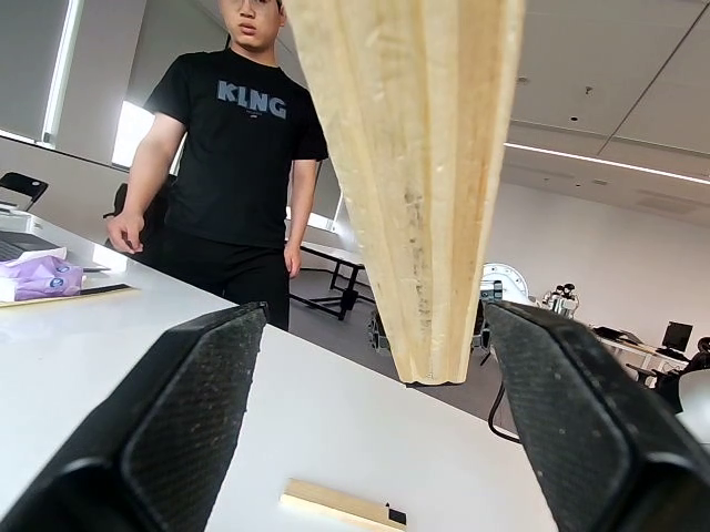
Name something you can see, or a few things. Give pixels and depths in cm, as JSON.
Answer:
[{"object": "leg", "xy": [411, 166], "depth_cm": 8.4}]

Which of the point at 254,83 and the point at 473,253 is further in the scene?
the point at 254,83

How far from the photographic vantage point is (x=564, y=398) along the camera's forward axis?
2.47 inches

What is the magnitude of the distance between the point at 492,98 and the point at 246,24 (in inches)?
47.11

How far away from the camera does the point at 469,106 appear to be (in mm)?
74

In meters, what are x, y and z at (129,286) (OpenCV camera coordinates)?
(-0.576, -0.004, 0.815)

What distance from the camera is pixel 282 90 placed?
1054 mm

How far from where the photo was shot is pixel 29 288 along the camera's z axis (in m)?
0.585

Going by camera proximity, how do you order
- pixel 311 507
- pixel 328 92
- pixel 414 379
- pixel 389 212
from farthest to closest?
pixel 311 507 > pixel 414 379 > pixel 389 212 > pixel 328 92

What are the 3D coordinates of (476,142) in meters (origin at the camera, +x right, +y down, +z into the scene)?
(0.026, -0.034, 0.079)

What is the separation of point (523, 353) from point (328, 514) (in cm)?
34.6

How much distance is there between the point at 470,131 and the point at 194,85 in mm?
1173

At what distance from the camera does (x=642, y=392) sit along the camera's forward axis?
5.5cm

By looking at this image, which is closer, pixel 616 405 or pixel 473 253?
pixel 616 405

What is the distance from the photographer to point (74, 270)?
66.2cm

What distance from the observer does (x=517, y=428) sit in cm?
8.3

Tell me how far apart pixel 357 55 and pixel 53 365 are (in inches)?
22.44

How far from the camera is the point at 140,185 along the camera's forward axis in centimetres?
94.8
